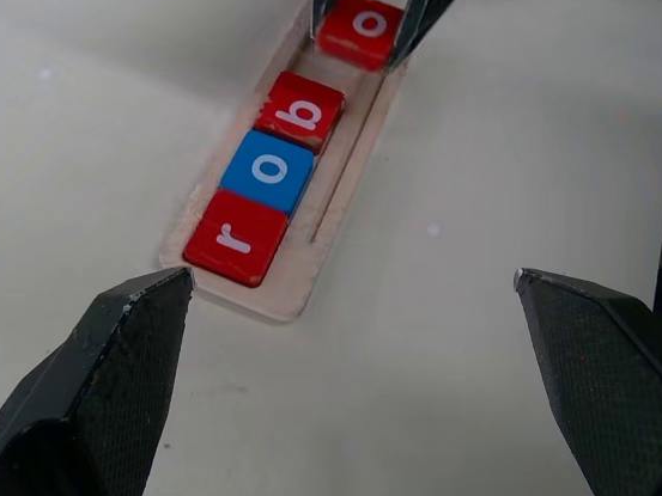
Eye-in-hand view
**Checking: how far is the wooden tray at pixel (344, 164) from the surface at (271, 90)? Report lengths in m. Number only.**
0.044

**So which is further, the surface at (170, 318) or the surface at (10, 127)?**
surface at (10, 127)

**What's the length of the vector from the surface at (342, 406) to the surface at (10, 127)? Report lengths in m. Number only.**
0.177

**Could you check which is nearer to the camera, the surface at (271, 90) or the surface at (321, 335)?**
surface at (321, 335)

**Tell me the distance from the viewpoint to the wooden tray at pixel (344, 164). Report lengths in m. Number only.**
0.196

